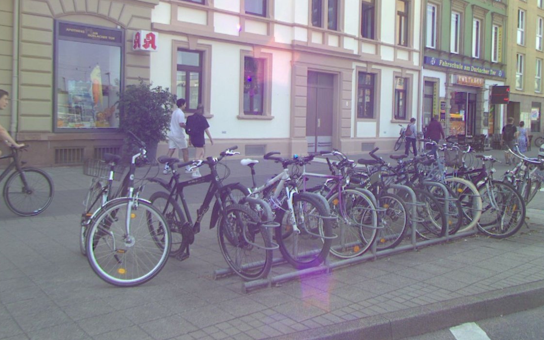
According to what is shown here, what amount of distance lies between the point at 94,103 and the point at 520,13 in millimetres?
29442

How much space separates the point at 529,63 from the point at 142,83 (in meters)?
27.1

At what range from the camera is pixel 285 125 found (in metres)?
17.2

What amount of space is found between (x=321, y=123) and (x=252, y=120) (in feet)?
12.0

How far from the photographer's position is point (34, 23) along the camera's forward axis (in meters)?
11.2

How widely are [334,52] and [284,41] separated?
2527mm

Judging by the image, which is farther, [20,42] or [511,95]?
[511,95]

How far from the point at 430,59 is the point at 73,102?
667 inches

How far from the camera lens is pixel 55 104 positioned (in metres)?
12.5

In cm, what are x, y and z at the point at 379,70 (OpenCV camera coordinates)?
(463, -412, 2057)

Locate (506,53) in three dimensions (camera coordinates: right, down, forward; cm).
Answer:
(1394, -665, 2853)

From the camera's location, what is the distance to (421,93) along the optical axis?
22.7 metres

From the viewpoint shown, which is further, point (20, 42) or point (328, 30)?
point (328, 30)

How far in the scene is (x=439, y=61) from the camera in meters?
23.4

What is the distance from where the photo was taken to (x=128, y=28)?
12753 millimetres

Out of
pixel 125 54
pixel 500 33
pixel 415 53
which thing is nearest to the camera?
pixel 125 54

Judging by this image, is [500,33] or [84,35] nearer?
[84,35]

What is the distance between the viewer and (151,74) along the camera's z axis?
1354 centimetres

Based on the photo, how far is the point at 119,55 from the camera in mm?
12729

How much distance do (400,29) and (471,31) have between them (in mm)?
5758

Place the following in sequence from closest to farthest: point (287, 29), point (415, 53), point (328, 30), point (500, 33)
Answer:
point (287, 29) → point (328, 30) → point (415, 53) → point (500, 33)

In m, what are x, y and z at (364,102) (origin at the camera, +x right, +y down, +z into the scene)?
(3.91, -2.77, 20.35)

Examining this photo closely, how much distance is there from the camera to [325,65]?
18068 millimetres
